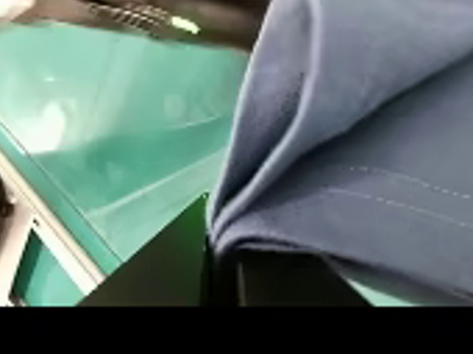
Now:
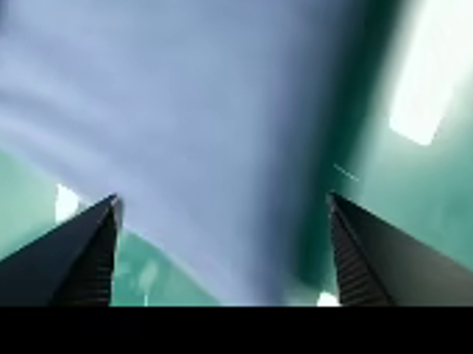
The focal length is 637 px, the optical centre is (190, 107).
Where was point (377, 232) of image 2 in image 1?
on the gripper
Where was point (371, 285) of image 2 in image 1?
on the gripper
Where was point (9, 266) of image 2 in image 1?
on the gripper
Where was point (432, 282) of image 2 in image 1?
on the gripper
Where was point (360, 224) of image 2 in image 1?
on the gripper
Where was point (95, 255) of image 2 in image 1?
on the gripper
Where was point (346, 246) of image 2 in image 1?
on the gripper
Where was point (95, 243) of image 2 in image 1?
on the gripper
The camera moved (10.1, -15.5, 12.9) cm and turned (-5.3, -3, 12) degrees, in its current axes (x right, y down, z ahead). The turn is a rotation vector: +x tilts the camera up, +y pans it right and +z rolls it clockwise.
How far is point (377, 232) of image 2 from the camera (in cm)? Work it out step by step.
In image 1: it moves with the camera, so can't triangulate
Depth by eye ≈ 16.3 cm
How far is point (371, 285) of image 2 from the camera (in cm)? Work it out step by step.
In image 1: it moves with the camera, so can't triangulate
Depth by eye ≈ 15.7 cm
